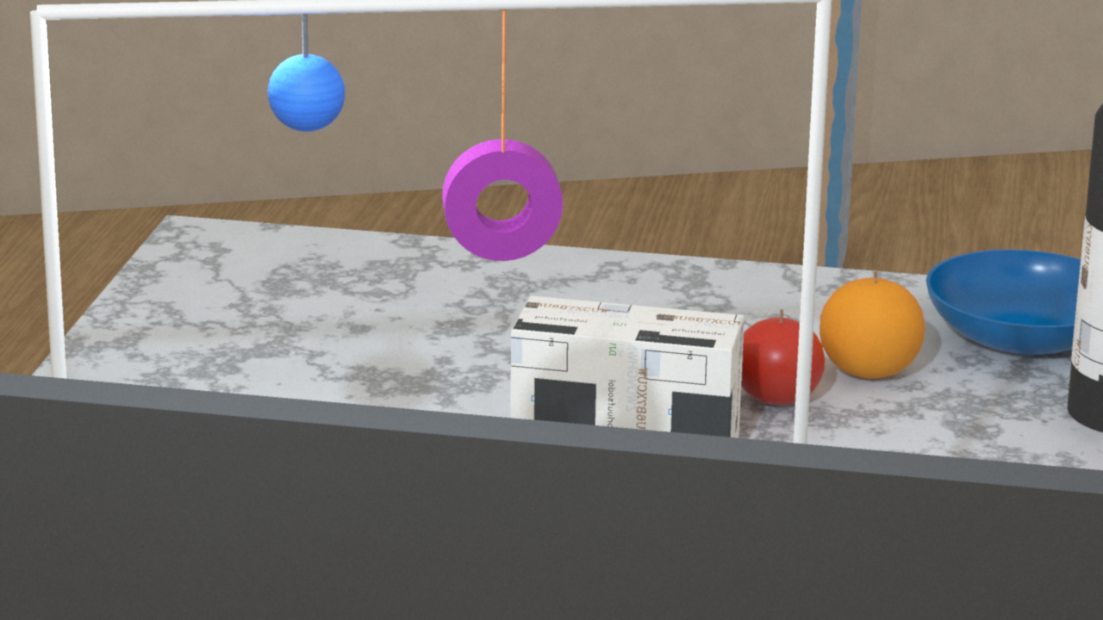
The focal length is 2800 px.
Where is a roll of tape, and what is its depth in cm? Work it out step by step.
Position in the image: (514, 230)
Endpoints: (484, 142), (519, 257)
Size in the image = √((519 − 484)² + (257 − 142)²) = 120 px
Actual size ≈ 7.0 cm
Distance from the camera = focal length × actual size / size in the image = 2800 × 7.0 / 120 = 163.3 cm
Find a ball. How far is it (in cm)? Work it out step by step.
Position in the image: (306, 93)
Endpoints: (268, 93), (345, 93)
Size in the image = 345 − 268 = 77 px
Actual size ≈ 4.2 cm
Distance from the camera = focal length × actual size / size in the image = 2800 × 4.2 / 77 = 152.7 cm
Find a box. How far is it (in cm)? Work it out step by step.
Position in the image: (627, 366)
Endpoints: (511, 356), (740, 376)
Size in the image = √((740 − 511)² + (376 − 356)²) = 230 px
Actual size ≈ 16.3 cm
Distance from the camera = focal length × actual size / size in the image = 2800 × 16.3 / 230 = 198.4 cm
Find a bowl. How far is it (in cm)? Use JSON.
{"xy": [1009, 299], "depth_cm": 228.7}
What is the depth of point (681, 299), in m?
2.302
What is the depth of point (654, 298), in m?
2.302
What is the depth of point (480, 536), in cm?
107.6
